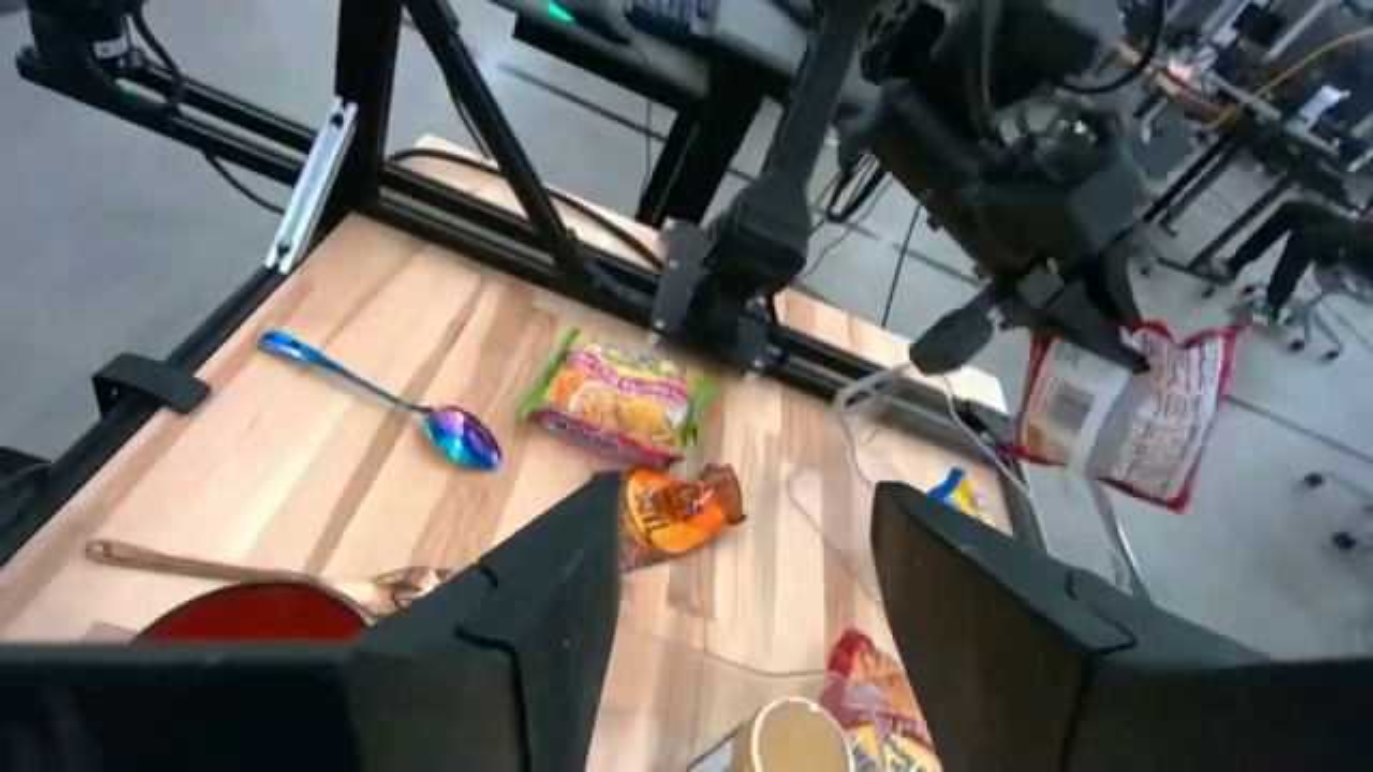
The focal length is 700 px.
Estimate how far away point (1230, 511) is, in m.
2.807
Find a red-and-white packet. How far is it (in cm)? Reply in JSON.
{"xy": [1112, 421], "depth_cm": 40.2}
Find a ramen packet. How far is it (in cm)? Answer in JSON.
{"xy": [612, 397], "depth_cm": 57.0}
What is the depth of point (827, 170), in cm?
62.3
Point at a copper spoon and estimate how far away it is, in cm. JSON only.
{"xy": [393, 588], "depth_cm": 42.1}
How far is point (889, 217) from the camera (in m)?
3.514
